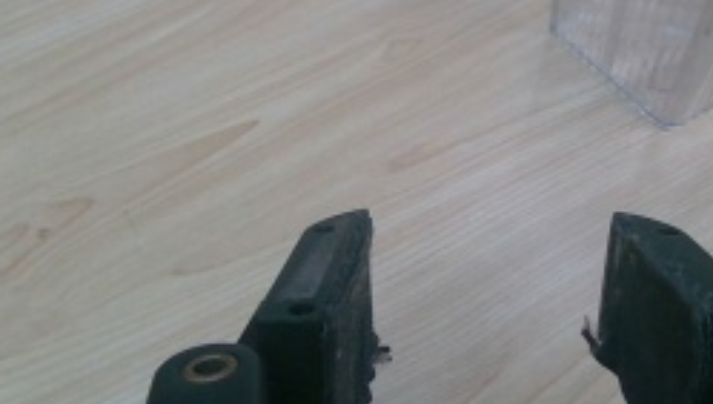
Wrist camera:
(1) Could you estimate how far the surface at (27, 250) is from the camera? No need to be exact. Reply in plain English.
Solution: The surface at (27, 250) sits about 250 millimetres away.
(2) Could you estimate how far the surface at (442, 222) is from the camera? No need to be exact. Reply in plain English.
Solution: The surface at (442, 222) sits about 233 millimetres away.
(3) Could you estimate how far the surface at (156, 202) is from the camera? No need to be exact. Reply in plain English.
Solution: The surface at (156, 202) sits about 256 millimetres away.
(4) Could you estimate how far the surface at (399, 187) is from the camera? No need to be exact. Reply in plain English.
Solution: The surface at (399, 187) sits about 244 millimetres away.
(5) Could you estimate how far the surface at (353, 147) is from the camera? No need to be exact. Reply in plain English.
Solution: The surface at (353, 147) sits about 259 millimetres away.
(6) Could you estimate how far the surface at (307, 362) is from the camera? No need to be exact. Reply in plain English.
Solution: The surface at (307, 362) sits about 76 millimetres away.
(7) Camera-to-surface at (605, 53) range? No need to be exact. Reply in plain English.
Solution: It's 252 millimetres away.
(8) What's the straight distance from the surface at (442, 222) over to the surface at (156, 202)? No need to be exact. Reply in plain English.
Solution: It's about 113 millimetres.
